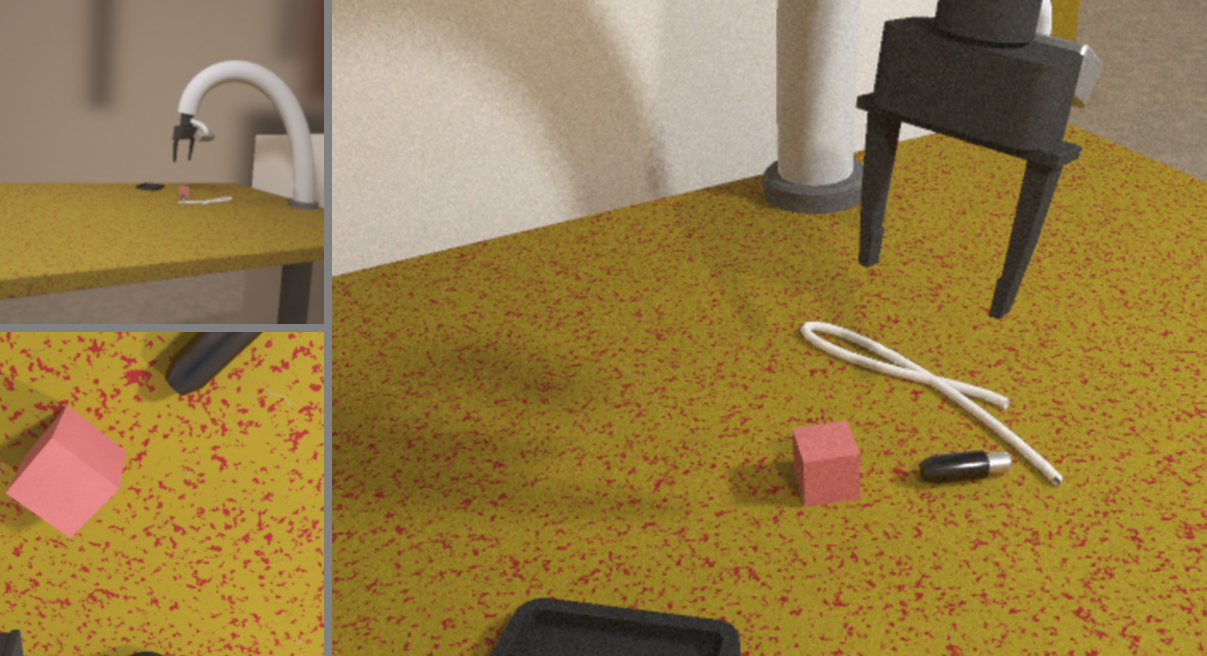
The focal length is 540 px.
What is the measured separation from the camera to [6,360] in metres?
0.204

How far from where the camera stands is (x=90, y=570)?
0.255m

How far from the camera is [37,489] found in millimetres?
197

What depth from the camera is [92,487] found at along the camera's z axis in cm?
19.7

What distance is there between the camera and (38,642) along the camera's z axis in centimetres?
28.1

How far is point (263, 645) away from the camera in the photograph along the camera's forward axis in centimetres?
27.6
